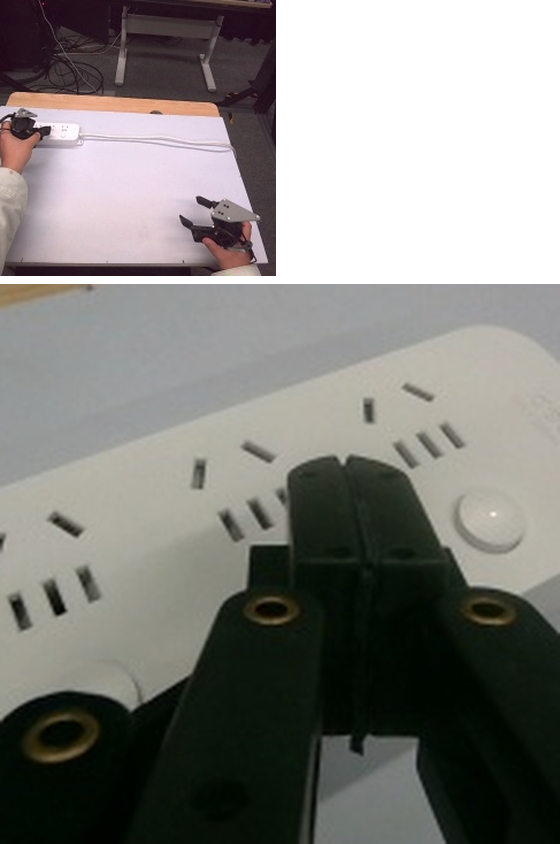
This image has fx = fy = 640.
How far from the spot at x=27, y=634 is the power strip located at x=162, y=575 in centimetres? -> roughly 2.6 centimetres
what depth is the power strip located at x=162, y=575 at
Use centimetres. -> roughly 12.1 centimetres
Tell me the distance between the camera and the round button located at x=491, y=520. Use centimetres. -> roughly 12.8 centimetres
How far off is the spot at x=107, y=347 from whoever took this picture in centimetres? -> roughly 19.4 centimetres
Of the two, the spot at x=27, y=634 and the spot at x=414, y=355, which one is farther back? -> the spot at x=414, y=355
Depth-wise, which is further back, the spot at x=555, y=669 or the spot at x=329, y=493? -> the spot at x=329, y=493
Could you estimate how far the spot at x=271, y=581 is from the camera in centimetres? -> roughly 9.4 centimetres
Kindly provide the distance between the spot at x=271, y=581 and the round button located at x=491, y=520. Use centimetres. -> roughly 5.7 centimetres
